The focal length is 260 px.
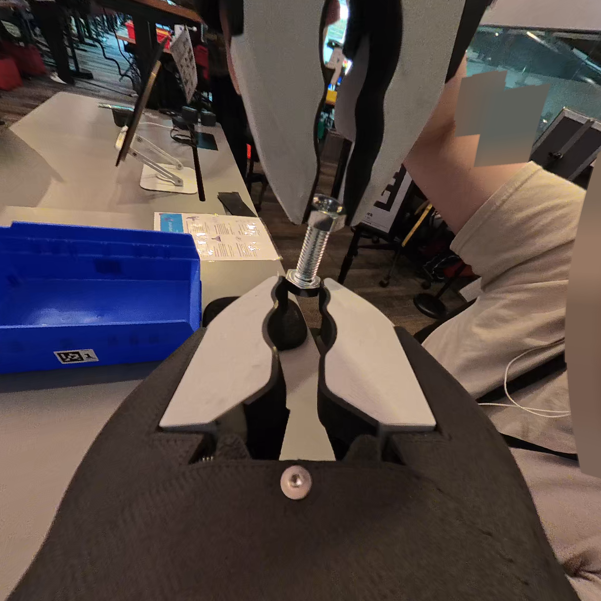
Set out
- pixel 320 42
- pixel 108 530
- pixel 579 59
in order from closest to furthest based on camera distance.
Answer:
pixel 108 530 < pixel 320 42 < pixel 579 59

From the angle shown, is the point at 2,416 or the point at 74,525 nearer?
the point at 74,525

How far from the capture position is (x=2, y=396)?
32.4 cm

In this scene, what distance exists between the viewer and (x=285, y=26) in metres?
0.069

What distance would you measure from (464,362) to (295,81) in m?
0.392

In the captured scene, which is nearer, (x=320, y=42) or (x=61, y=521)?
(x=61, y=521)

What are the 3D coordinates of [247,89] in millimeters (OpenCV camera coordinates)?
(-15, -61, 75)

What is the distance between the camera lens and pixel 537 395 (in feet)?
0.963

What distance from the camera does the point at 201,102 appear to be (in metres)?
3.714

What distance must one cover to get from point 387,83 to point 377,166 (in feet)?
0.077

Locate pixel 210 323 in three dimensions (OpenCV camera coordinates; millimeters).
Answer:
(-32, 8, 97)

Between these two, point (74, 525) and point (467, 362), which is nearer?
point (74, 525)

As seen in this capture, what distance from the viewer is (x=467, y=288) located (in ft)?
3.144

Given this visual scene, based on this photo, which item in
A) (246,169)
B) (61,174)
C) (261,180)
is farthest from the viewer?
(261,180)

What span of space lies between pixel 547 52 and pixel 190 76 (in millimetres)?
5621

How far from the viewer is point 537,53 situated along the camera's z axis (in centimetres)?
420.7

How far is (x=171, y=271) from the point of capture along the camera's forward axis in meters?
0.511

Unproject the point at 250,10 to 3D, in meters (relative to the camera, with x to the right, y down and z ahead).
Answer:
(-0.012, -0.073, 0.066)

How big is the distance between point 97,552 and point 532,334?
1.276 ft

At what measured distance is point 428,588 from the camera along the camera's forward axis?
3.9cm

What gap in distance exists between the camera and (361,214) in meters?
0.108

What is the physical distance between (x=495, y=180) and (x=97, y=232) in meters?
0.575

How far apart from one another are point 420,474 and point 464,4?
131 millimetres
